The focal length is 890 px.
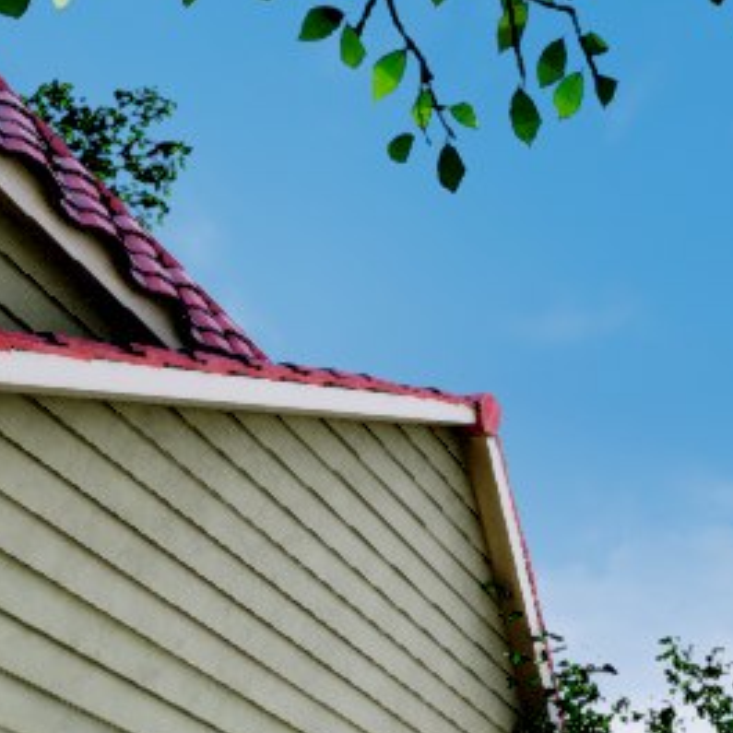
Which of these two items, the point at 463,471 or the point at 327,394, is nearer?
the point at 327,394

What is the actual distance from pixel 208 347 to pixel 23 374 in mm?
1664

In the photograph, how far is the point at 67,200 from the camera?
587 cm

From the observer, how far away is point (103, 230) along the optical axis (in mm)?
5710

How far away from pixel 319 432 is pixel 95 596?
2064 mm

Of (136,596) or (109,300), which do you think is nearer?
(136,596)

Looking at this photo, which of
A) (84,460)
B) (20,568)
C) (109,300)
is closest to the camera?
(20,568)

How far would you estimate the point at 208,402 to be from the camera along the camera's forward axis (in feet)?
18.2

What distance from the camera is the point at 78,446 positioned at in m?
5.08

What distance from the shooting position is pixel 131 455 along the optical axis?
17.4 feet

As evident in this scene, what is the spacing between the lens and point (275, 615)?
5.86 meters

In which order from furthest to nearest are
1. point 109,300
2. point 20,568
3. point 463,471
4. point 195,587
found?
point 463,471 → point 109,300 → point 195,587 → point 20,568

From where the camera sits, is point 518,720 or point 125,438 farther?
point 518,720

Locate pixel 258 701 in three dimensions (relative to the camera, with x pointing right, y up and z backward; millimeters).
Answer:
(-708, -2192, -5610)

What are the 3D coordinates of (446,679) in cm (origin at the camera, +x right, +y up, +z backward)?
(66, -265, -712)

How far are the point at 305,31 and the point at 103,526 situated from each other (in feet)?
9.49

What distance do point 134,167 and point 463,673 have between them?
56.0 ft

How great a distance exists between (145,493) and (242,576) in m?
0.85

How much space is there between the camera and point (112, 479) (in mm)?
5180

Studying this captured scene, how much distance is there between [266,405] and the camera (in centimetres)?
578

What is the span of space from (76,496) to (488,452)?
3.69 m

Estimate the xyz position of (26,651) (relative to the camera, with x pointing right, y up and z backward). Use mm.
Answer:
(-1712, -1483, -4616)

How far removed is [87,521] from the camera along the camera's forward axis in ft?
16.4
